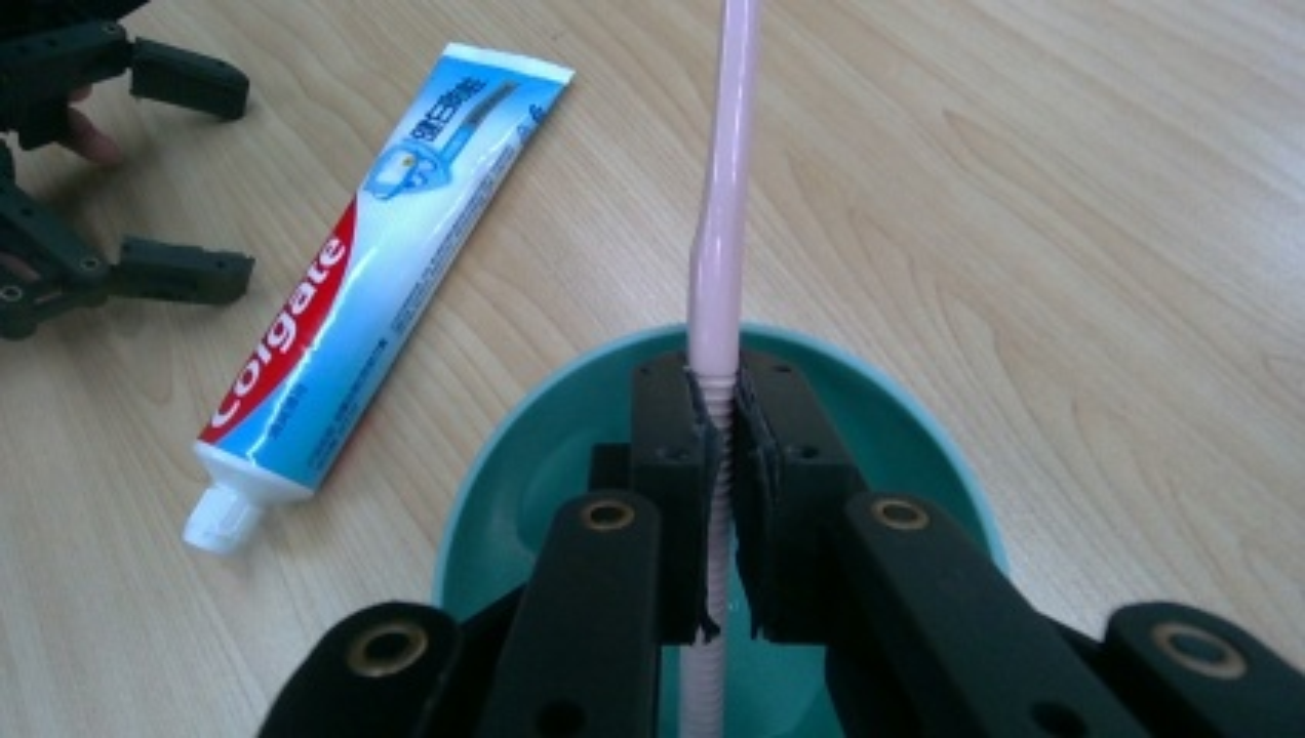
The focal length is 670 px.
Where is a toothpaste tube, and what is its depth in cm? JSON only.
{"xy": [306, 385], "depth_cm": 20.7}
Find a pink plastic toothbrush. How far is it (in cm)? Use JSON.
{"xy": [718, 247], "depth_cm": 9.3}
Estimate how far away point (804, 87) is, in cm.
25.7
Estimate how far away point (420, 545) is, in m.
0.213
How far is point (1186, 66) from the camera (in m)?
0.235
